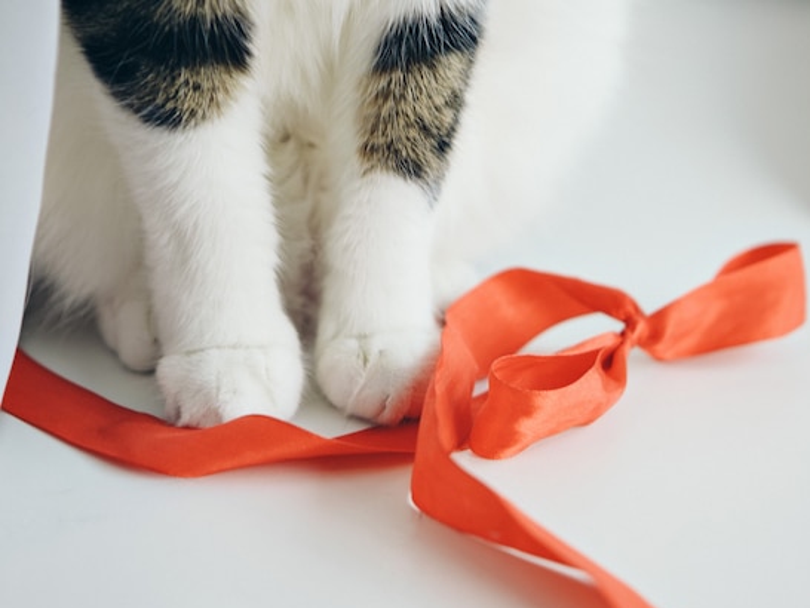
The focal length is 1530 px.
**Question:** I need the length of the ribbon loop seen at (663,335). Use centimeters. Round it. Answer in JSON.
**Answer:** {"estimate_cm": 9}

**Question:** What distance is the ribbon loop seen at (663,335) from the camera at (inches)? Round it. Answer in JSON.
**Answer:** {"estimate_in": 14}

